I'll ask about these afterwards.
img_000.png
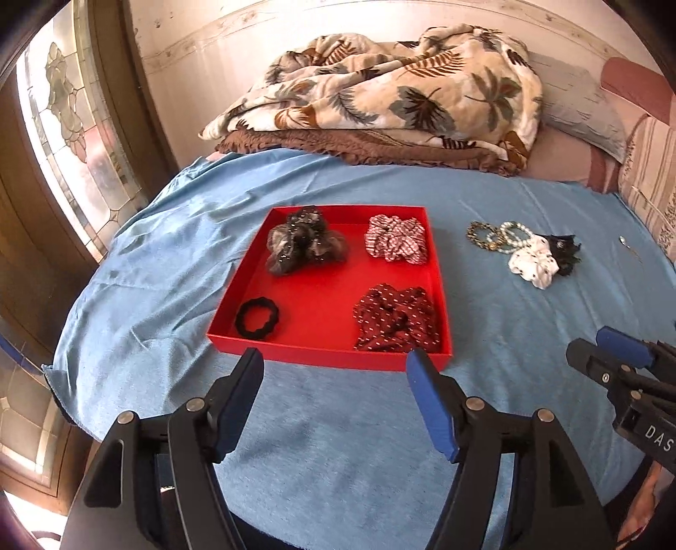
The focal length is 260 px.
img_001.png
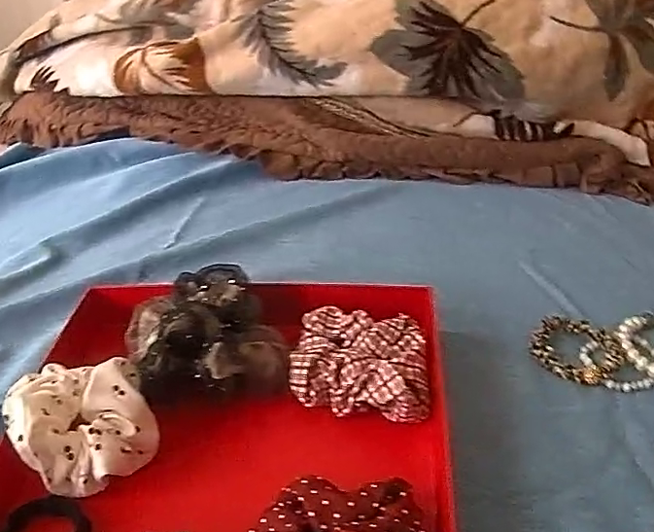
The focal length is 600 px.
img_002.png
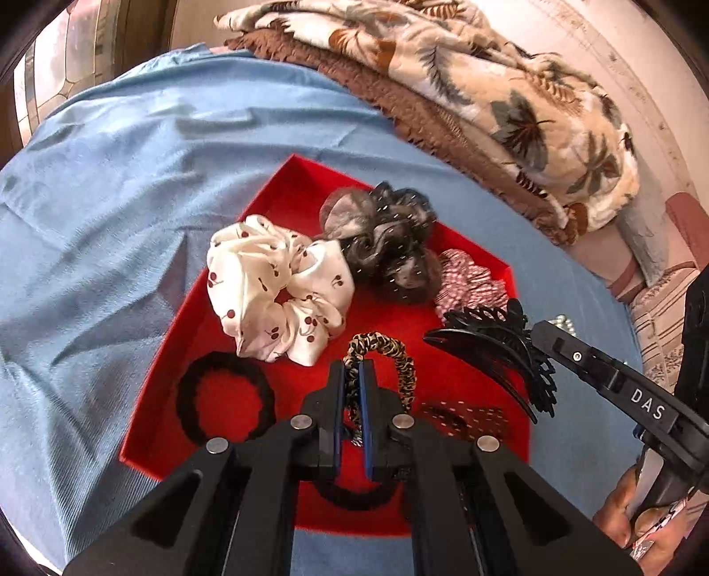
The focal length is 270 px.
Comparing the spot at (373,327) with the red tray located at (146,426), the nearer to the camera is the red tray located at (146,426).
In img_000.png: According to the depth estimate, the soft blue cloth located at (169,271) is 14.6 in from the camera.
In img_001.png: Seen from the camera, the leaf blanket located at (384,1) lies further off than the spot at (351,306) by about 6.1 in.
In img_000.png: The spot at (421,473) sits 6.4 in from the camera.
